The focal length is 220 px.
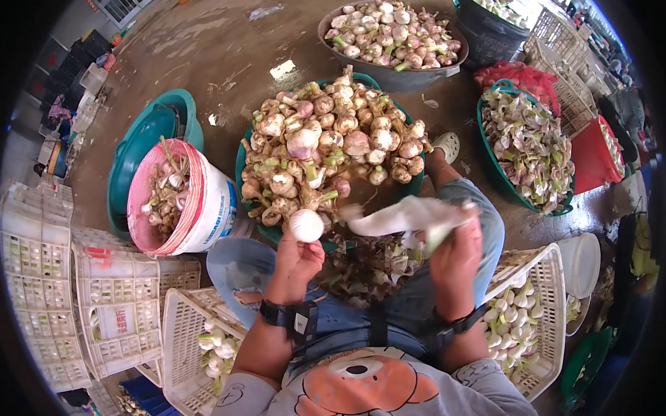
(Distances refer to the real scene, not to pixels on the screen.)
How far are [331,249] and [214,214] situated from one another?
1.060 feet

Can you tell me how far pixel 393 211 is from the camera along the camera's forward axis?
271 millimetres

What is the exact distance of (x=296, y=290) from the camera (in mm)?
324

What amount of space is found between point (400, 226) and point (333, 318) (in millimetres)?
260

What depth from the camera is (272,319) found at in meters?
0.295

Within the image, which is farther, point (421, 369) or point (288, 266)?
point (288, 266)

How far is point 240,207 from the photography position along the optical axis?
63.4cm

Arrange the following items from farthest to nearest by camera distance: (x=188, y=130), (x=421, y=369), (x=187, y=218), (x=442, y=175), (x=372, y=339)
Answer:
(x=188, y=130)
(x=442, y=175)
(x=187, y=218)
(x=372, y=339)
(x=421, y=369)

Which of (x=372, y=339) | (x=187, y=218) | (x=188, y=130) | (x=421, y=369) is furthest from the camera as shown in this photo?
(x=188, y=130)

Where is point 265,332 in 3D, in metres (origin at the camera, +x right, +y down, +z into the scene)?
(-0.105, 0.193, 0.289)

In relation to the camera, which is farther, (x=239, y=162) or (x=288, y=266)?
(x=239, y=162)

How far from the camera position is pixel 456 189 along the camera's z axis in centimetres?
47.8

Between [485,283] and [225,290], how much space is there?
1.733 ft

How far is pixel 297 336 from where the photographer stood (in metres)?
0.286

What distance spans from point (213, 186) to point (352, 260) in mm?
406

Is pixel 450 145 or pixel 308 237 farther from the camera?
pixel 450 145

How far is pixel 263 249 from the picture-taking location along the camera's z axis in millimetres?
435

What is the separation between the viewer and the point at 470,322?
23.7 centimetres

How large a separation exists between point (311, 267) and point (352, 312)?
0.170 metres

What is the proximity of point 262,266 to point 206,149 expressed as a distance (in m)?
0.754

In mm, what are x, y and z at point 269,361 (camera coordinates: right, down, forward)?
(-98, 237, 266)

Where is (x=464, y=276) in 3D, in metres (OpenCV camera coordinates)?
(0.163, 0.085, 0.225)

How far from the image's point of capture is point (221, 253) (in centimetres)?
41.3
